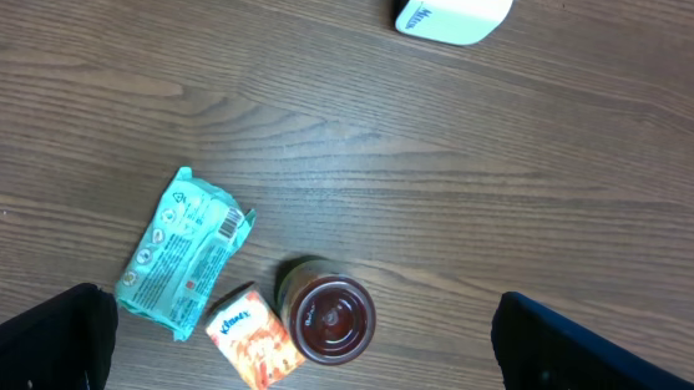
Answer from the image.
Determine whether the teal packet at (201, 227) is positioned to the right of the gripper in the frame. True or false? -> False.
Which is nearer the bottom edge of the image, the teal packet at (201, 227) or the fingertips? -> The fingertips.
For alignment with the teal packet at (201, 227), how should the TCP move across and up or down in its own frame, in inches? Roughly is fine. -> 3 inches left / 5 inches down.
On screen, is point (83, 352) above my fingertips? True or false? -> False.
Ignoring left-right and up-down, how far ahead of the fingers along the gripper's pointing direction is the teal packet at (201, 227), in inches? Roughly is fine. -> 8 inches forward.
